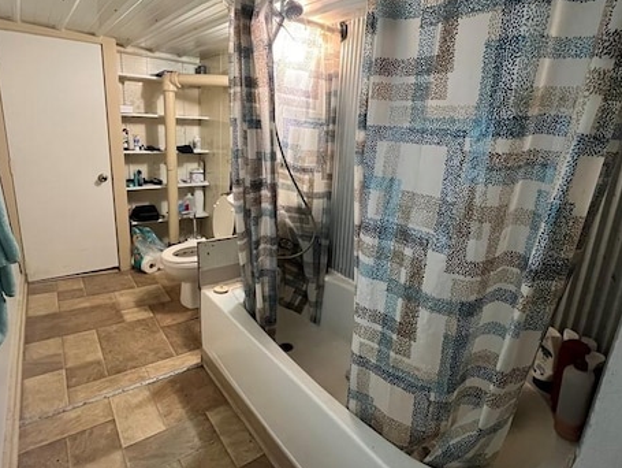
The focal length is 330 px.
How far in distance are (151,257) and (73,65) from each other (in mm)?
1744

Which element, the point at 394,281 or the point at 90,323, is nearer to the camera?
the point at 394,281

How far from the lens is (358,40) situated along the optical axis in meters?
1.73

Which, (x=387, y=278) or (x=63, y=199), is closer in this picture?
(x=387, y=278)

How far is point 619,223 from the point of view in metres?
1.08

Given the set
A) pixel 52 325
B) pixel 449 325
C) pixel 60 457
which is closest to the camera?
pixel 449 325

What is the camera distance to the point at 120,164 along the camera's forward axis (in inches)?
118

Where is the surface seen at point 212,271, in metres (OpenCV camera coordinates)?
(-0.59, 0.21, 2.02)

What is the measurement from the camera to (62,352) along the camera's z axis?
215 centimetres

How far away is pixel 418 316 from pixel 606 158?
61 cm

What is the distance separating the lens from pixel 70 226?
2.93 metres

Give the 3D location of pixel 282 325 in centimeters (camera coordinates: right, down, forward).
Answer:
(-19, 58, 222)

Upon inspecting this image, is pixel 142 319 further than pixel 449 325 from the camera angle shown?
Yes

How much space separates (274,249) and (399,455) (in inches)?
41.2

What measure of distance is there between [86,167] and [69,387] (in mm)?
1828

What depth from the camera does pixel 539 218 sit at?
2.79 ft

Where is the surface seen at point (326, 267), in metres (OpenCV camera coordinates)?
(0.09, 0.20, 2.14)

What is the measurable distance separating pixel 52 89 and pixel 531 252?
3348mm

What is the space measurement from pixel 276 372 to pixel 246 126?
1.15 metres

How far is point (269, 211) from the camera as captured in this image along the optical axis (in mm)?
1745

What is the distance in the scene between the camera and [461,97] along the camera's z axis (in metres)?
0.85

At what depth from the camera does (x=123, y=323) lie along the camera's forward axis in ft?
8.12

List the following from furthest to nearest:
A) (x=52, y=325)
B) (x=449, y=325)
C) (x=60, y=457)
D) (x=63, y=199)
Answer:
(x=63, y=199)
(x=52, y=325)
(x=60, y=457)
(x=449, y=325)
